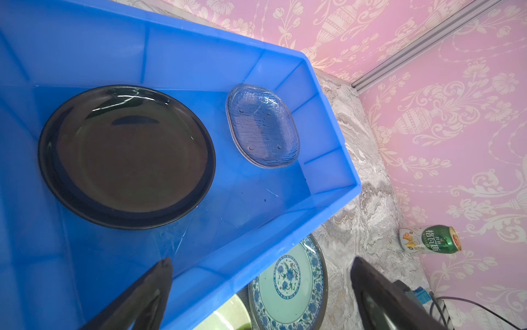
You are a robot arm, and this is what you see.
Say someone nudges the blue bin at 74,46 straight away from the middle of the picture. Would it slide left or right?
Left.

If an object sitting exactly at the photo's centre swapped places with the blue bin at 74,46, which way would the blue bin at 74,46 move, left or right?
Right.

